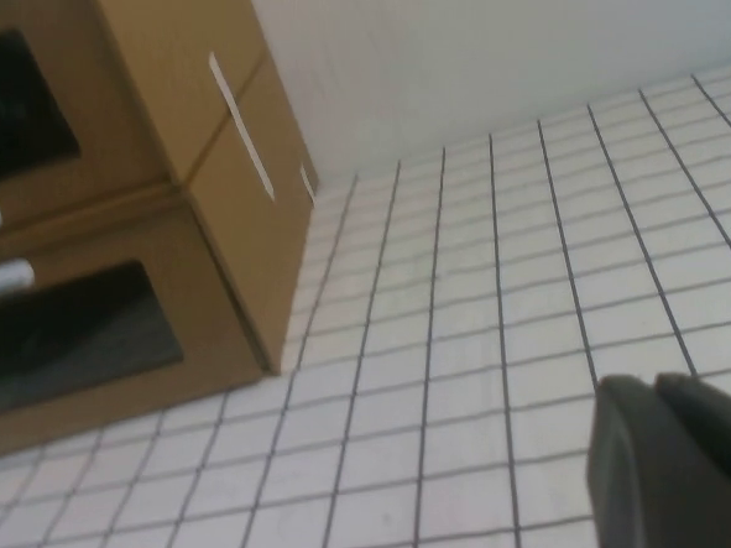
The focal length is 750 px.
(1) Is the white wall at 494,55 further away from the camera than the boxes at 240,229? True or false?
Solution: true
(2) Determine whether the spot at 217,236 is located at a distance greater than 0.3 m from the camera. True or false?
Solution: true
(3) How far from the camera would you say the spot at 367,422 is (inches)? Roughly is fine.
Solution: The camera is 17 in from the spot at 367,422.
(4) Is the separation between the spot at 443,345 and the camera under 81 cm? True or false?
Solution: true
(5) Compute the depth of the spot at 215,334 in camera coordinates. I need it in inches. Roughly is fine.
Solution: Approximately 19 in.
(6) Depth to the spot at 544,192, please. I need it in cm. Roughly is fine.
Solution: Approximately 60 cm.
